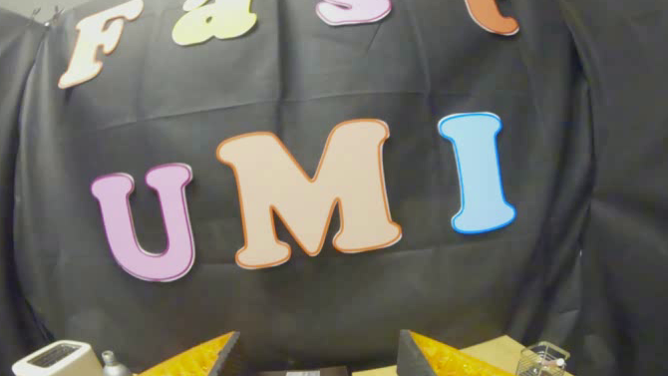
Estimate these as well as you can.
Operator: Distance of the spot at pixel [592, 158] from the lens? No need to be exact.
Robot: 76 cm
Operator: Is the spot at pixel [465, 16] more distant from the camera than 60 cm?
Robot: yes
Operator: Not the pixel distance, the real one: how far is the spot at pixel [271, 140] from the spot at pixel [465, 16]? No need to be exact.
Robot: 70 cm
